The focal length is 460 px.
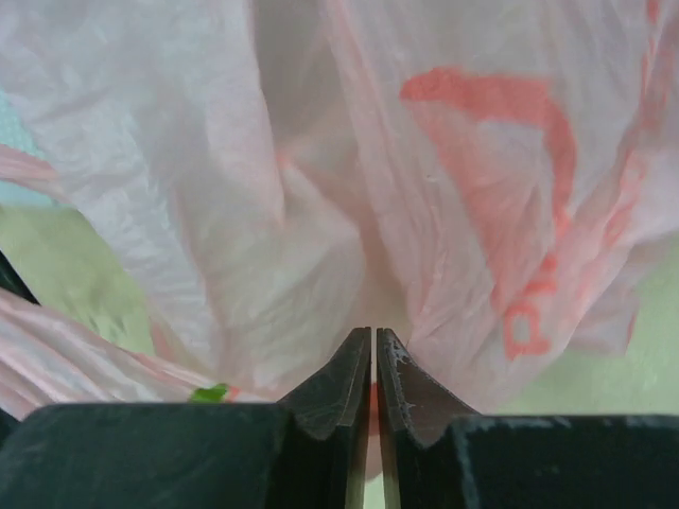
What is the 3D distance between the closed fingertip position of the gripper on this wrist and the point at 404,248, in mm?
71

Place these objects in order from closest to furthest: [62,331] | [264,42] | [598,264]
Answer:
[598,264] < [264,42] < [62,331]

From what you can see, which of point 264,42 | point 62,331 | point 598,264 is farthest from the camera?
point 62,331

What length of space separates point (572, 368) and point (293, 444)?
0.22m

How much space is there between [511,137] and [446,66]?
4.4cm

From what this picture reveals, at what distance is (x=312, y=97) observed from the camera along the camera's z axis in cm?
22.6

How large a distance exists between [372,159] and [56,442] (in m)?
0.19

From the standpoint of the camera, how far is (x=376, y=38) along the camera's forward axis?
0.21 m

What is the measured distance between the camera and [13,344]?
0.29 m

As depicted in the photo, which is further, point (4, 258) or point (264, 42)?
point (4, 258)

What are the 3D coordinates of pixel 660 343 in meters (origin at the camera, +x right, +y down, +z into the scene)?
(0.152, 0.042, 0.204)

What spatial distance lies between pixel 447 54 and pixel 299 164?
0.09 metres

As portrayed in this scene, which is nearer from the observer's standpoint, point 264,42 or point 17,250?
point 264,42

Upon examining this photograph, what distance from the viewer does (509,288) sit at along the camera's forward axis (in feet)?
0.65

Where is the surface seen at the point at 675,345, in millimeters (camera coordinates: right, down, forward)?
(158, 43, 202)

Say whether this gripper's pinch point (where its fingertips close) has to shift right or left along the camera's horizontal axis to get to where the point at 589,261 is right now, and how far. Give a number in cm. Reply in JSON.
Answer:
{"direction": "right", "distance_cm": 10.1}

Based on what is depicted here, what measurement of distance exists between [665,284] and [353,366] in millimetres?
178

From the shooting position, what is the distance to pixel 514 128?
201 millimetres

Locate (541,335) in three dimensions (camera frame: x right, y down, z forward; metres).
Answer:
(0.091, 0.036, 0.199)

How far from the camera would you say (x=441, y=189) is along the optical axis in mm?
204

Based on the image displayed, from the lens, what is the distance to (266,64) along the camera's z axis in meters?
0.22

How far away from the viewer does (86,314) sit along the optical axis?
0.29m

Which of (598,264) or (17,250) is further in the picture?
(17,250)

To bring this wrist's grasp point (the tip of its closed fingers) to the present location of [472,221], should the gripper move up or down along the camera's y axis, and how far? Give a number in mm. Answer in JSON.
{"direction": "up", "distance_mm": 43}

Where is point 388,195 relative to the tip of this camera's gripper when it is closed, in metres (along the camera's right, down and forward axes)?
(0.012, -0.055, 0.063)

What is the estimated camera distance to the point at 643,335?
0.21m

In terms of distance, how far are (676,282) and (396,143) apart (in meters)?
0.15
